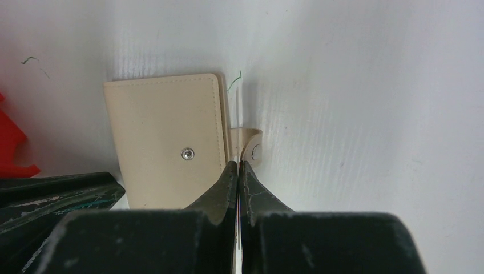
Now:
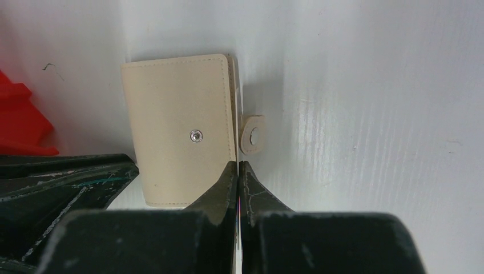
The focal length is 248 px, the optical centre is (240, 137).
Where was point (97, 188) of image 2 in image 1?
moved
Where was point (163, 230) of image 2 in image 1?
on the gripper
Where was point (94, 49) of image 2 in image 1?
[87, 53]
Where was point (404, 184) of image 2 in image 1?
[377, 195]
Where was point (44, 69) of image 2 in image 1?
[18, 69]
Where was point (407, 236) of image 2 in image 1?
on the gripper
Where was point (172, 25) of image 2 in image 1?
[179, 39]
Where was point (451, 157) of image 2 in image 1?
[414, 173]
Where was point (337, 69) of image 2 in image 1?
[334, 95]
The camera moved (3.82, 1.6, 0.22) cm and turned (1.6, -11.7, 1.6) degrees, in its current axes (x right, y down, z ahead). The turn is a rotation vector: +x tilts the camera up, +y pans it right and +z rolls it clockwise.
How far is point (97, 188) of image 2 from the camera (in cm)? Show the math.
In image 1: it moved, so can't triangulate
Depth ≈ 16.5 cm
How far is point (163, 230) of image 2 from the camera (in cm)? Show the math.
In image 1: it moves with the camera, so can't triangulate
Depth ≈ 3.3 cm
